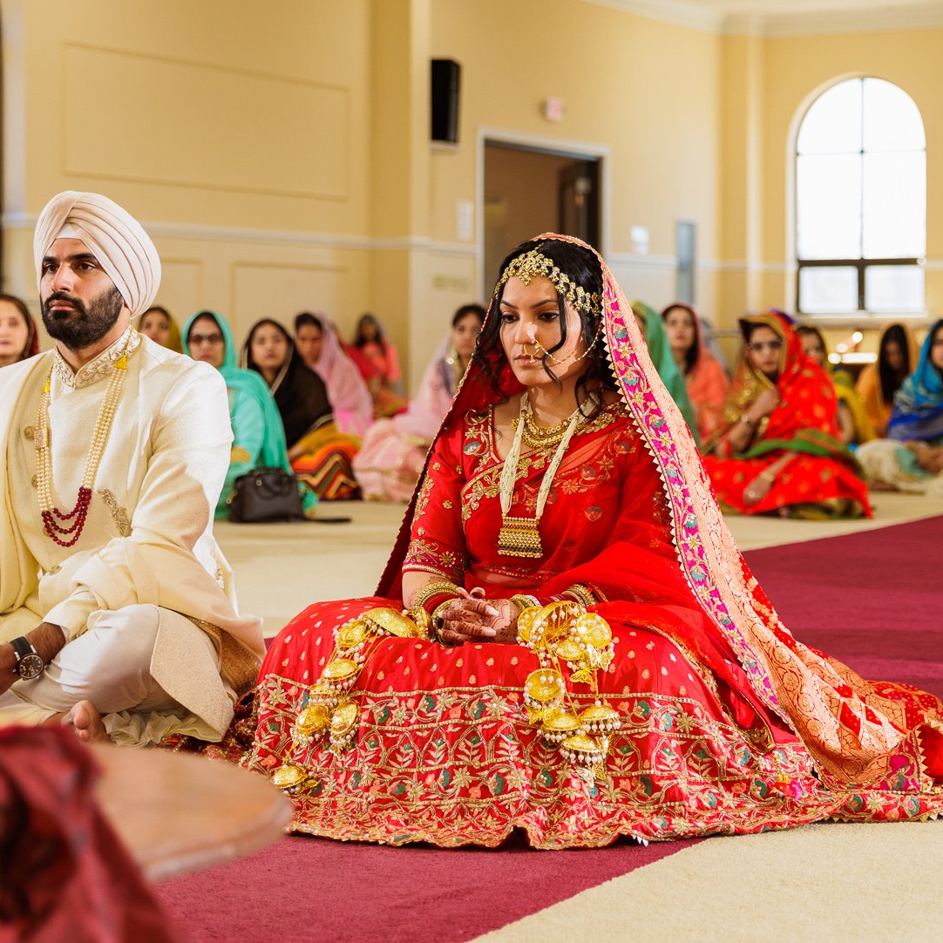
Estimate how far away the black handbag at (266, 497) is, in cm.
830.5
